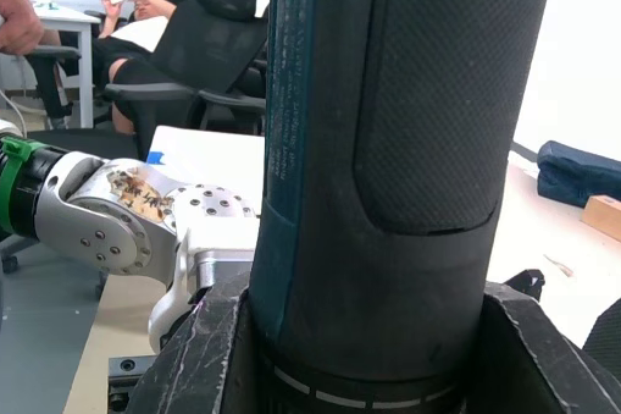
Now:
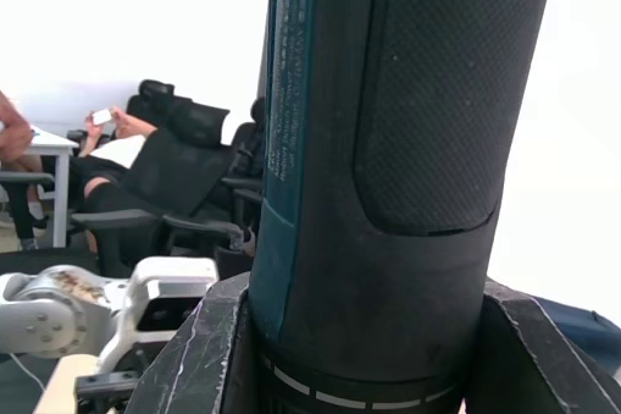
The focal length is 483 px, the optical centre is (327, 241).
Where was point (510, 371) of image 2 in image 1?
on the gripper
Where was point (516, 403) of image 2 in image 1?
on the gripper
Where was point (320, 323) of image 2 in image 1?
on the gripper
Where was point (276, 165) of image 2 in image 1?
on the gripper
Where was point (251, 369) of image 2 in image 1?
on the gripper
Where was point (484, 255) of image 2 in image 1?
on the gripper
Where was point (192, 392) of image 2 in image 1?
on the gripper
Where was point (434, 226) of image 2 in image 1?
on the gripper
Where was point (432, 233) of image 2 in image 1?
on the gripper
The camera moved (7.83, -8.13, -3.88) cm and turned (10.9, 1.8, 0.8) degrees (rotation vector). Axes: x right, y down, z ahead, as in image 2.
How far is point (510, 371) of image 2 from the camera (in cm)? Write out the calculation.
Same point in image 1: it moves with the camera, so can't triangulate
Depth by eye ~ 6.9 cm
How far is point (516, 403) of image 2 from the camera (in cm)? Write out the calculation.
Same point in image 1: it moves with the camera, so can't triangulate
Depth by eye ~ 6.7 cm
